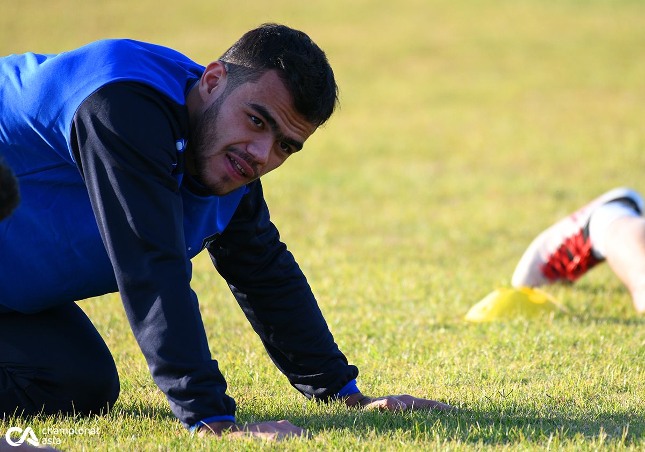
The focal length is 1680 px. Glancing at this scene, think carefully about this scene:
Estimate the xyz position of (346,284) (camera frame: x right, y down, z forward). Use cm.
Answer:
(19, 47, 1335)

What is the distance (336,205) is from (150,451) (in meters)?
14.9

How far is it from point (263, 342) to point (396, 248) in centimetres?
869

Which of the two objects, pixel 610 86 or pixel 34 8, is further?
pixel 34 8

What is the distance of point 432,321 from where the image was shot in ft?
36.8

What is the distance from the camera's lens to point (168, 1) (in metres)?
61.4

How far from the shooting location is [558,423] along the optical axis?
6840mm

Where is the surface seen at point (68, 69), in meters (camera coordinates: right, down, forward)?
(-0.96, -0.59, 6.34)

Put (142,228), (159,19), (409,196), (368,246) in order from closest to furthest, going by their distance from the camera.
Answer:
(142,228) → (368,246) → (409,196) → (159,19)

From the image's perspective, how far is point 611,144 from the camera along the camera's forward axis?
2767cm

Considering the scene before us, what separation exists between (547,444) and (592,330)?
4330mm

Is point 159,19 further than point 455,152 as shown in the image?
Yes

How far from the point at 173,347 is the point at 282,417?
4.91 feet

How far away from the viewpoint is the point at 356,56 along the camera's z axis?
4747cm

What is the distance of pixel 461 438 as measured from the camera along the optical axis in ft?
21.1

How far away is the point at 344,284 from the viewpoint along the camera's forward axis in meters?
13.4

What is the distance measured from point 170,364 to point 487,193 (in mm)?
16657

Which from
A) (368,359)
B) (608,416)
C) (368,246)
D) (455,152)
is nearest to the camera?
(608,416)

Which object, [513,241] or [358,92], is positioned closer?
[513,241]

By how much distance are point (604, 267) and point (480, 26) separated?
40.4m

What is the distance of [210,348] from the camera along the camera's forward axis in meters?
10.0

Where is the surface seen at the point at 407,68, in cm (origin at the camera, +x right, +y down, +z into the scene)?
(228, -421, 4491)

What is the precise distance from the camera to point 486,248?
54.3ft
